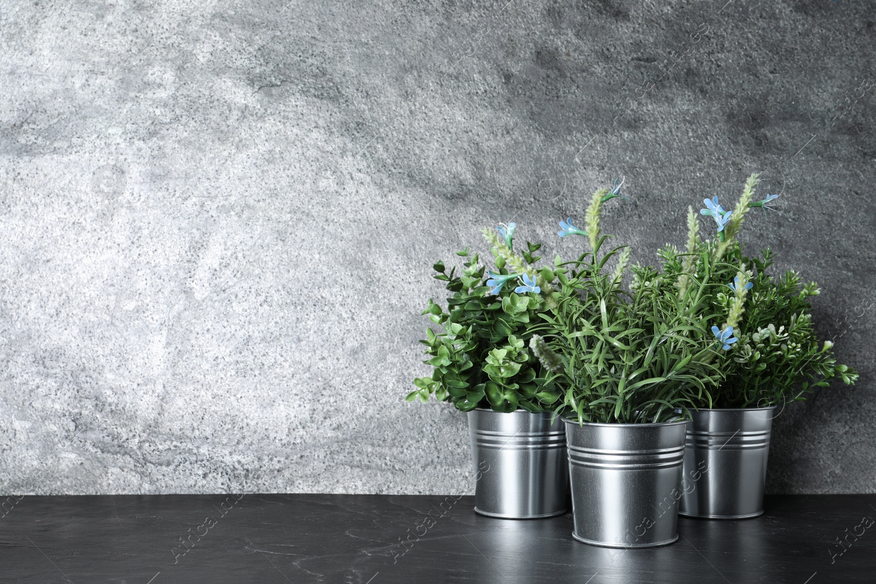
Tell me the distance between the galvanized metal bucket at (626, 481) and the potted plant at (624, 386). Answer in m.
0.078m.
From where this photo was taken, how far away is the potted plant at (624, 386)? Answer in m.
0.827m.
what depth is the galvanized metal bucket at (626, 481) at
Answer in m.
0.829m.
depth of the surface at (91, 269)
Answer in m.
1.075m.
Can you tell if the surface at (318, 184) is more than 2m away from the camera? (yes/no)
No.
